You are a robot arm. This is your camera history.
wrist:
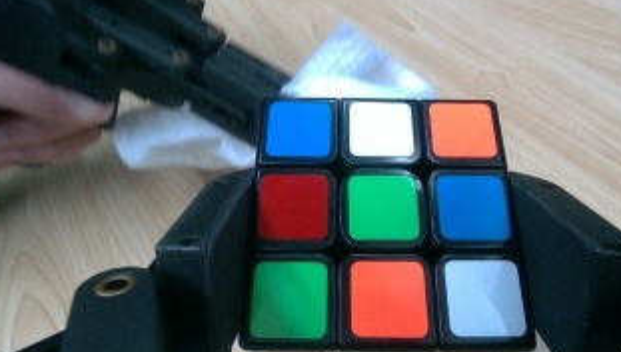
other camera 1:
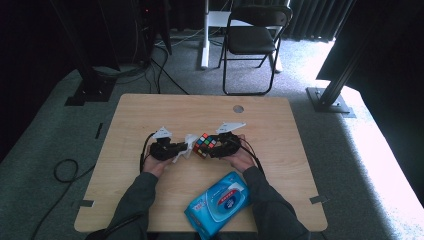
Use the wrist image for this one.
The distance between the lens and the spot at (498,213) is 0.08 m.
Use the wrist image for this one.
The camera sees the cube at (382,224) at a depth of 0.08 m.
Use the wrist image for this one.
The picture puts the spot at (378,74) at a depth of 0.15 m.
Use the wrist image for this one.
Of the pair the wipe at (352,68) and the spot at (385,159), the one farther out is the wipe at (352,68).
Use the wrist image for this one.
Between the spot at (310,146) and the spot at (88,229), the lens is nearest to the spot at (310,146).
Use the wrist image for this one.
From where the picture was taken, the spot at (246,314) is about 0.07 m away.
